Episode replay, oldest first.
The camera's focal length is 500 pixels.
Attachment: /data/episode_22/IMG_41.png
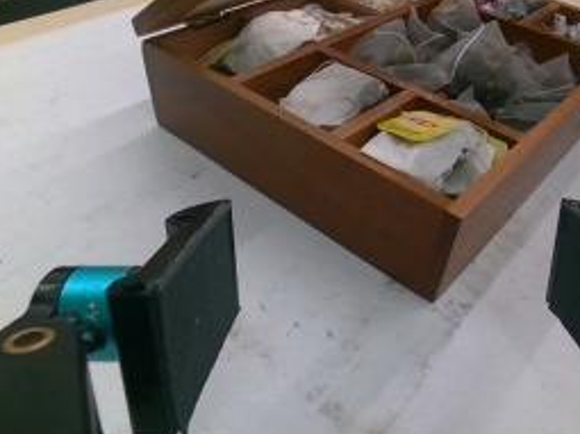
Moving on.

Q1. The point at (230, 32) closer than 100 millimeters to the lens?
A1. nope

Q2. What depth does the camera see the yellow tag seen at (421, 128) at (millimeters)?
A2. 211

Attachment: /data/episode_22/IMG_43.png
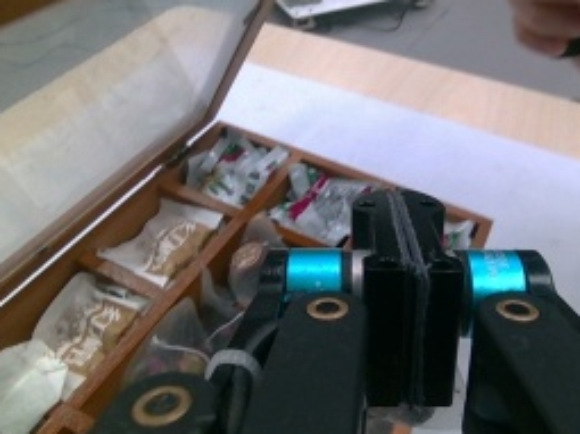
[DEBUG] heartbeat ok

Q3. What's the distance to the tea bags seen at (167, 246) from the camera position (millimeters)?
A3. 273

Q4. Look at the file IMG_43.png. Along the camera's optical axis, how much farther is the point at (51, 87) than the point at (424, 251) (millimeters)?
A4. 84

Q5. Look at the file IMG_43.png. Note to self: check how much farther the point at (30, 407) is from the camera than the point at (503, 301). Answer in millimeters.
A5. 139

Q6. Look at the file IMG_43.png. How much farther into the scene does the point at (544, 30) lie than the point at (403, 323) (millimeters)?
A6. 143

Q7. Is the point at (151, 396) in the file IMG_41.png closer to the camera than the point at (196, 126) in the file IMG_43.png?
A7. yep

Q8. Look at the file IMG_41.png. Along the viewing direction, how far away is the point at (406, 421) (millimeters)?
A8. 170

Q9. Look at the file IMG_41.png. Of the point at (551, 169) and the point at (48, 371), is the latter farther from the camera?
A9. nope

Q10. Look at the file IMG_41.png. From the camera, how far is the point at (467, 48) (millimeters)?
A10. 254

